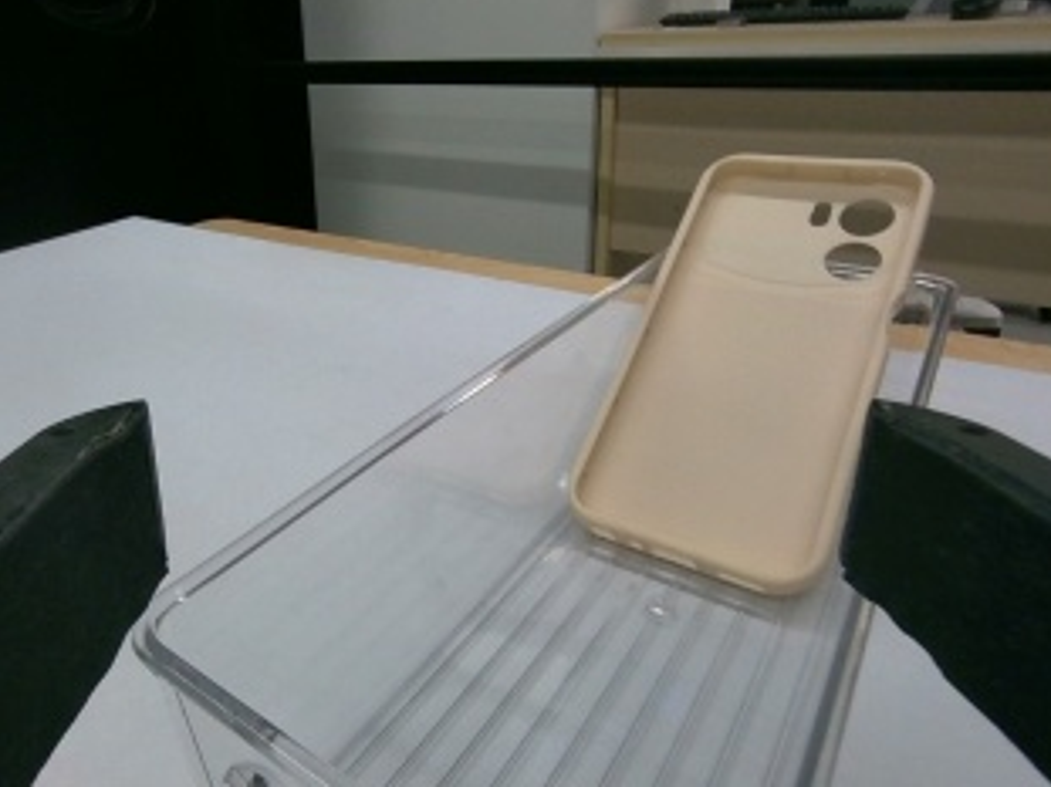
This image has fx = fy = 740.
Find the true width of the beige phone case. (Unit: centimeters) Round it.
Answer: 8 centimeters.
Along the viewing direction, how far away is the beige phone case (centimeters)? Round it.
Answer: 24 centimeters.
